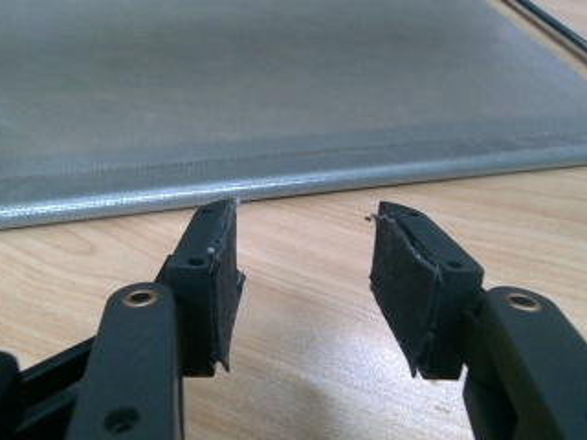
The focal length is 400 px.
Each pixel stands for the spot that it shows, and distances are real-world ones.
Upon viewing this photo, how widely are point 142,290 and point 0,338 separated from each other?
3.79 inches

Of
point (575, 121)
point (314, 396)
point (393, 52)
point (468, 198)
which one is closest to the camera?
point (314, 396)

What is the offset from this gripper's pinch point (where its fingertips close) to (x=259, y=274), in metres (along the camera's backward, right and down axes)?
(-0.044, -0.016, 0.015)

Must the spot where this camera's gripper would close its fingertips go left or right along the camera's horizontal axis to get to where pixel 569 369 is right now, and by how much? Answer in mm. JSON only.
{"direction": "right", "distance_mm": 34}

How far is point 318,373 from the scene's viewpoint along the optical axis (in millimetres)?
135

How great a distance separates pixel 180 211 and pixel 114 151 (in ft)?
0.169

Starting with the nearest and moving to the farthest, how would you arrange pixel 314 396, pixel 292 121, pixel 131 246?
pixel 314 396, pixel 131 246, pixel 292 121

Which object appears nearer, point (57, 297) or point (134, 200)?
point (57, 297)

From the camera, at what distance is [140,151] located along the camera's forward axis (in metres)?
0.192

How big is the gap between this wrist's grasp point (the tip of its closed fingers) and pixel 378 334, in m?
0.056

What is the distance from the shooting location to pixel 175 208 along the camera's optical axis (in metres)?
0.173

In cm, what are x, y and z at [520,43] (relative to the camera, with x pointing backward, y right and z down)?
(-31.2, 17.3, -13.6)

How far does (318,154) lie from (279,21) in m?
0.150

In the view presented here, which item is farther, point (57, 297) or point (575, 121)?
point (575, 121)

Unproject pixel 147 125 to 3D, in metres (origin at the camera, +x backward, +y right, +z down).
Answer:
(-0.205, -0.077, -0.050)

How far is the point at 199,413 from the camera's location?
12.2 cm

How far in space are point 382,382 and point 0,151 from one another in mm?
196

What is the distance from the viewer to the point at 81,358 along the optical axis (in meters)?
0.064

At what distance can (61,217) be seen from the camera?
6.32 inches

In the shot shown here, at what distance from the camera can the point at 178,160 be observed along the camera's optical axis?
7.51 inches

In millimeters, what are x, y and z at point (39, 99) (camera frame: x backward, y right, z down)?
(-209, -139, -66)

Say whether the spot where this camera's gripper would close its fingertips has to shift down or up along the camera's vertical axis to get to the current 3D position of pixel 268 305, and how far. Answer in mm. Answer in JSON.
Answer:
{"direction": "down", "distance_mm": 25}

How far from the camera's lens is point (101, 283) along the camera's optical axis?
0.146 meters

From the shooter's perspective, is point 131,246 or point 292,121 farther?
point 292,121

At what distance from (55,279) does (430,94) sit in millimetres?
228

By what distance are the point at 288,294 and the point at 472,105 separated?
6.98 inches

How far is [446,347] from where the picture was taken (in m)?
0.078
